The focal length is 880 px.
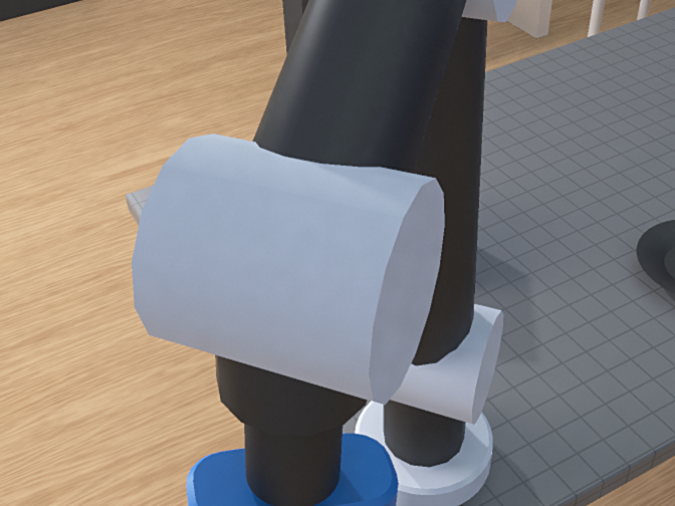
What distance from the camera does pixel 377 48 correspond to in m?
0.402

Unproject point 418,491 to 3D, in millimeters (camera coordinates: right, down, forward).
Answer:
(73, 216, 803)

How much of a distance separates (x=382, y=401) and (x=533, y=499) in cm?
50.9

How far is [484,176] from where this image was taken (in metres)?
1.223

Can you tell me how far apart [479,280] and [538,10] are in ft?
6.329

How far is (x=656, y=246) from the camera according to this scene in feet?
3.551

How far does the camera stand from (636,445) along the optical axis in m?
0.874

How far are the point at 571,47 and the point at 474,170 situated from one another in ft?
3.258

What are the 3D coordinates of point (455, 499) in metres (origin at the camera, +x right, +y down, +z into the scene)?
(0.108, 0.227, 0.815)

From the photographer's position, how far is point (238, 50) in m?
2.848

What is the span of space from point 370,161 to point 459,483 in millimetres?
500

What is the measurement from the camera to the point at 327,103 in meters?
0.389

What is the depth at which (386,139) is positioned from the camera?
1.287ft

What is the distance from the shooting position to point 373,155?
38.6 centimetres

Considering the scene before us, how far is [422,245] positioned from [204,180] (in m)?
0.098

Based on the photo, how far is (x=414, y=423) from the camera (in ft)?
2.564

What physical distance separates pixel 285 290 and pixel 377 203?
50 mm

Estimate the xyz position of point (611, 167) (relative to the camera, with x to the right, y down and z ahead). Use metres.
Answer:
(0.377, -0.118, 1.228)
